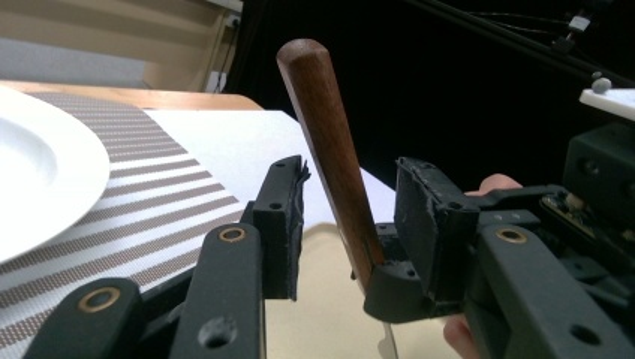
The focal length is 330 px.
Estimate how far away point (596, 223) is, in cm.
14.2
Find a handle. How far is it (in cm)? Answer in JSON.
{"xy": [303, 57], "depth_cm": 9.8}
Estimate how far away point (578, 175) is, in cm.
14.9
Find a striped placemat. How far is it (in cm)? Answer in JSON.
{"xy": [135, 240], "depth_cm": 24.2}
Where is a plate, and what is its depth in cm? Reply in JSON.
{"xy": [54, 154], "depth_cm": 24.1}
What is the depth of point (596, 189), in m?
0.143
